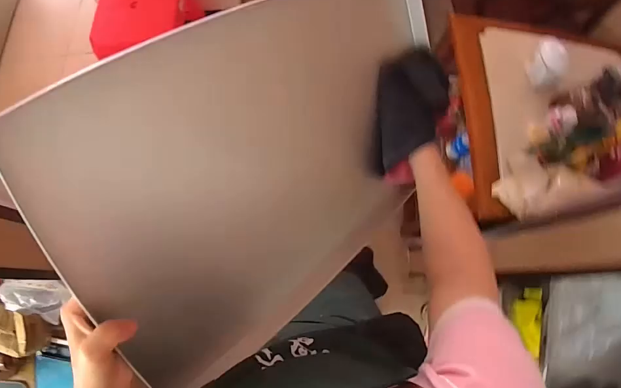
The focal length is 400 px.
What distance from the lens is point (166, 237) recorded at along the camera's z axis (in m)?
0.45

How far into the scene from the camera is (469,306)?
34.6 centimetres

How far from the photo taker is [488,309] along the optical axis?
33.0 cm

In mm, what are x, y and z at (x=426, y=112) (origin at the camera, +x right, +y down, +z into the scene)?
(176, -119, 580)

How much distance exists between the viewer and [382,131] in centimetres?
57.5

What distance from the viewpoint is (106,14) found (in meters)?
1.10

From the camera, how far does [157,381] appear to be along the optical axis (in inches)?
15.70

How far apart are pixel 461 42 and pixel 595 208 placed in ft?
1.68

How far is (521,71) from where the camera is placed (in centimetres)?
85.5

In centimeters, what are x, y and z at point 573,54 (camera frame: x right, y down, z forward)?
(87.3, -42.7, 104.8)

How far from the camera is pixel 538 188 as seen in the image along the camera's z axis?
0.69 m

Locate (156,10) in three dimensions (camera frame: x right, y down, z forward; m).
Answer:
(-0.495, -0.591, 1.135)

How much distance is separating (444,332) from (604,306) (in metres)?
0.54

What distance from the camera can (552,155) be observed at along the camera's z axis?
26.48 inches
